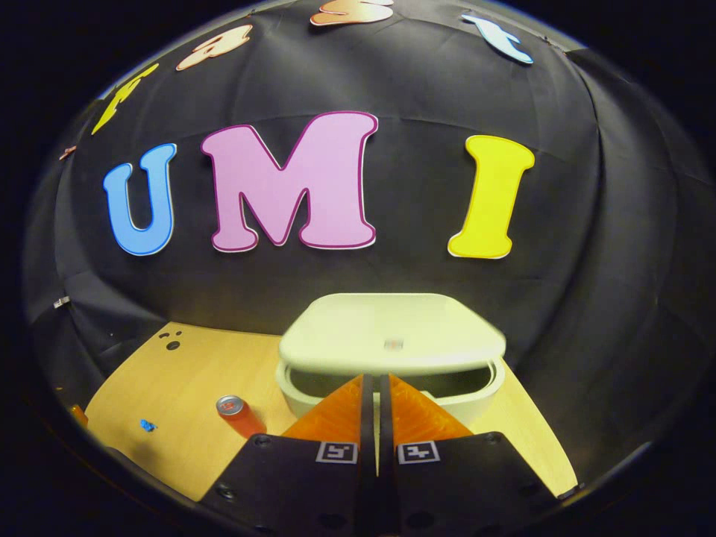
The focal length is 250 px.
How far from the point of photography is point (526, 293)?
505mm

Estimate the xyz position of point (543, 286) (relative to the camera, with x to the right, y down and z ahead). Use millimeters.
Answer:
(486, 50, 490)

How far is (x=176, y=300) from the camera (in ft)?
1.92

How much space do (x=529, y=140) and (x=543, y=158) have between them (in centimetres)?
5.6

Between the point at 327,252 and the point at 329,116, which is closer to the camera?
the point at 329,116

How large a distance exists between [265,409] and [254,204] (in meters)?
0.47

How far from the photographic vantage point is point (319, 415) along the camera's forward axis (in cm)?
9.5

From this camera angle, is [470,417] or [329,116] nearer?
[470,417]

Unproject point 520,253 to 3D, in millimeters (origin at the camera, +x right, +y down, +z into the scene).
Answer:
(369, -43, 455)

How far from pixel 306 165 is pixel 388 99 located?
0.21m

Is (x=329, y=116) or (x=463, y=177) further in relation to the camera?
(x=463, y=177)

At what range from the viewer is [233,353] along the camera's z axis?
57.5 cm

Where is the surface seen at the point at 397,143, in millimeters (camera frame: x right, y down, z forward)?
(65, -251, 365)

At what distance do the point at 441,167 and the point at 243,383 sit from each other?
2.226ft

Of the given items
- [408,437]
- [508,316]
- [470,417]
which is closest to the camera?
[408,437]

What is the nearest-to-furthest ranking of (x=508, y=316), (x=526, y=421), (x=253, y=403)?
(x=526, y=421) → (x=253, y=403) → (x=508, y=316)

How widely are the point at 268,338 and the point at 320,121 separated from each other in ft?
2.11

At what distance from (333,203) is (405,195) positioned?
13.2cm

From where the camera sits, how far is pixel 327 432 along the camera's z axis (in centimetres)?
8.0

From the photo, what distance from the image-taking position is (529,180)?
0.37 meters

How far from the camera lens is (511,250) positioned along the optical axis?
1.489ft

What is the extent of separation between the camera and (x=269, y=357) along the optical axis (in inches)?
22.31

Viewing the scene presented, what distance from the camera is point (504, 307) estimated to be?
1.754 feet
